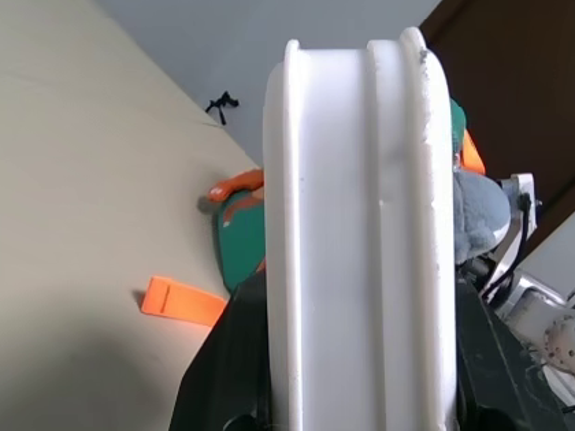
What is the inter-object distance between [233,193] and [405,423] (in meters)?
0.493

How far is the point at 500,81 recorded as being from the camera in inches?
86.42

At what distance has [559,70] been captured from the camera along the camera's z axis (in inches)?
83.20

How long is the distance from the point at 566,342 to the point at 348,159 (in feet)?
1.903

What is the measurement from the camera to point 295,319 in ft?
0.268

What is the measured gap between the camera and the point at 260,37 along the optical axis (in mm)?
2611

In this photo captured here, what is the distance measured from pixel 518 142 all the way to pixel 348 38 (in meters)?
0.873

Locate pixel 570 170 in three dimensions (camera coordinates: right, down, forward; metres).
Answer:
(1.137, -0.181, 2.124)

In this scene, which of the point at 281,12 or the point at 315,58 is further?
the point at 281,12

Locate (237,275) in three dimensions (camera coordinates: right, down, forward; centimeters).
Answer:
(-4.2, 5.3, 47.1)

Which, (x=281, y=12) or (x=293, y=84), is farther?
(x=281, y=12)

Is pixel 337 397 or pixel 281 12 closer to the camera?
pixel 337 397

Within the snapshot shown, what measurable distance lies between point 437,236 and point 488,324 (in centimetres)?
2.2

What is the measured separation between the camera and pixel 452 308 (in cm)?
8.1

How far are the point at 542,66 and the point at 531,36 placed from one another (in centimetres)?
12.6

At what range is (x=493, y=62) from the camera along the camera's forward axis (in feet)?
7.213

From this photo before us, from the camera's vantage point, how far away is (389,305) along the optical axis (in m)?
0.081

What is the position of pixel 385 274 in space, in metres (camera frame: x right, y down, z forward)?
(0.015, 0.009, 0.082)

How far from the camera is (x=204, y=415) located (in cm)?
7.6

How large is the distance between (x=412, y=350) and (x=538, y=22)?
2396 mm

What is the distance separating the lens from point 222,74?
2.694 m
